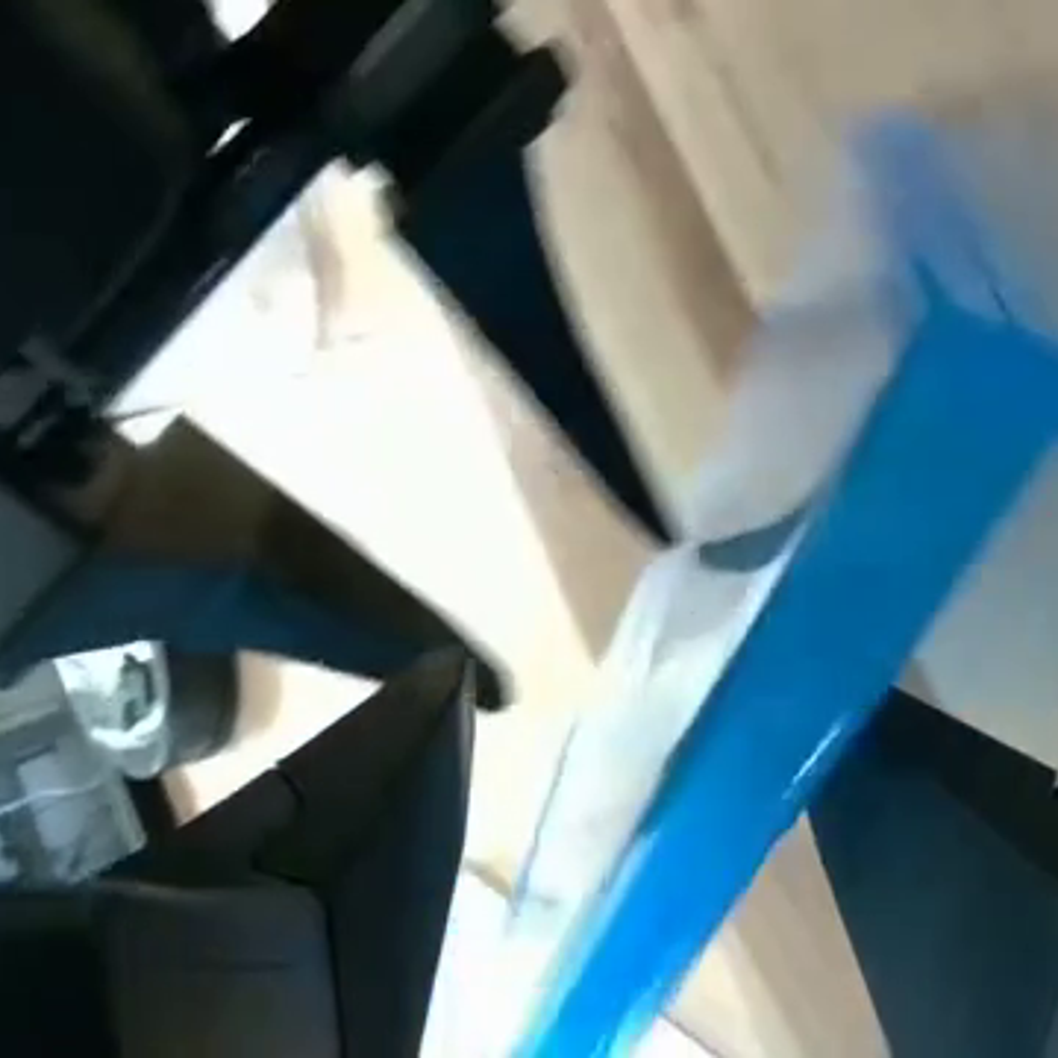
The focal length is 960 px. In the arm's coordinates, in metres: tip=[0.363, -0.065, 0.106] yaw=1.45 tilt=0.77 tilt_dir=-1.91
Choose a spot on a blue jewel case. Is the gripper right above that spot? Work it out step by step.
Blue jewel case: pixel (797, 677)
Where the gripper would land: (982, 561)
Offset right in the picture ≈ 0.023 m, ignoring height (the point only appears left of the landing spot because of the viewpoint)
Offset up in the picture ≈ 0.011 m, ignoring height (the point only appears below the landing spot because of the viewpoint)
Picture right, in the arm's axes = (cos(yaw), sin(yaw)) = (cos(1.45), sin(1.45)) = (0.121, 0.993)
Picture up, in the arm's axes = (-sin(yaw), cos(yaw)) = (-0.993, 0.121)
Move = offset right × picture right + offset up × picture up = 0.023 × (0.121, 0.993) + 0.011 × (-0.993, 0.121) = (-0.008, 0.024) m
New position = tip + move = (0.363, -0.065) + (-0.008, 0.024) = (0.355, -0.041) m
Length of the move = √((-0.008)² + 0.024²) = 0.025 m
Lined up (within 0.02 m)? 0.025 ≥ 0.02, so no
